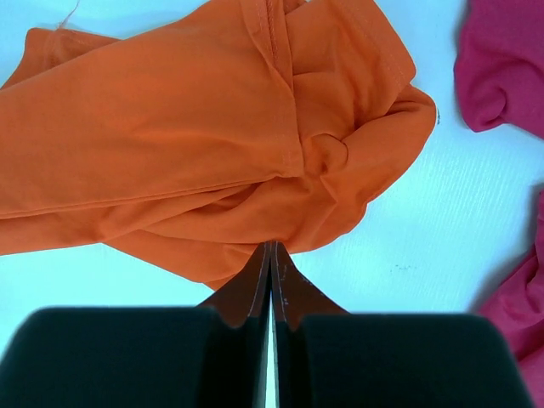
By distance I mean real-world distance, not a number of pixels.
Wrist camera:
From the spot at (x=522, y=133) to the spot at (x=184, y=48) it is 29.8 centimeters.
The spot at (x=456, y=62) sits 27.5 centimeters from the camera.
Straight-line distance, the spot at (x=457, y=13) to the spot at (x=347, y=20): 9.4 centimeters.
